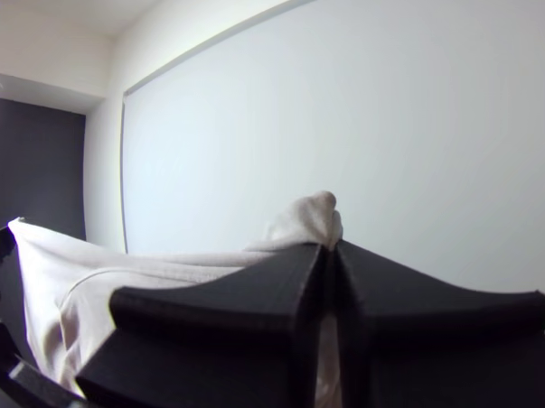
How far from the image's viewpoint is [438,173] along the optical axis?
586mm

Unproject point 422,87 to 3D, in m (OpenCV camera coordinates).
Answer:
(0.327, -0.258, 0.594)

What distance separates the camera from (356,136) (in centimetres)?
68.9

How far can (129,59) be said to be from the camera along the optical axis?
1.312m

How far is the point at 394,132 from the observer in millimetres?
637

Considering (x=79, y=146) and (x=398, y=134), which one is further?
(x=79, y=146)

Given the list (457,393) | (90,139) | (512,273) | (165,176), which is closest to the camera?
(457,393)

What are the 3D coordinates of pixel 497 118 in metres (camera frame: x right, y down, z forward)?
(0.463, -0.170, 0.503)

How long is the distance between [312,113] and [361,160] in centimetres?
18.1

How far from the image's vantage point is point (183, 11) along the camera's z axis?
1.077m

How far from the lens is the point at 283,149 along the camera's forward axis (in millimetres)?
802

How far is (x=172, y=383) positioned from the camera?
1.39 inches

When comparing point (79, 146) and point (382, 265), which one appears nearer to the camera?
point (382, 265)

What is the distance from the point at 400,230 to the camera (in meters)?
0.638

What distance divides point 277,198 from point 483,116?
0.543 metres

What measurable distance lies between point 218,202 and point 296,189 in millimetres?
276

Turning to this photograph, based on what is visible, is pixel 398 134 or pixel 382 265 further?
pixel 398 134

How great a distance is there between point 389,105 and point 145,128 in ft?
3.174

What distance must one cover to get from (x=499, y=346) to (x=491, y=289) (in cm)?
67.0

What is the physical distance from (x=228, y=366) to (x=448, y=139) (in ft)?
2.191

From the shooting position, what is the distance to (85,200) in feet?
5.234

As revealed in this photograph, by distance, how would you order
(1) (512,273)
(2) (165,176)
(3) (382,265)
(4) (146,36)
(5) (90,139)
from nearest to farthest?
(3) (382,265) < (1) (512,273) < (2) (165,176) < (4) (146,36) < (5) (90,139)

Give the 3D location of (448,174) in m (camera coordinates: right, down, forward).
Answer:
(0.366, -0.056, 0.573)
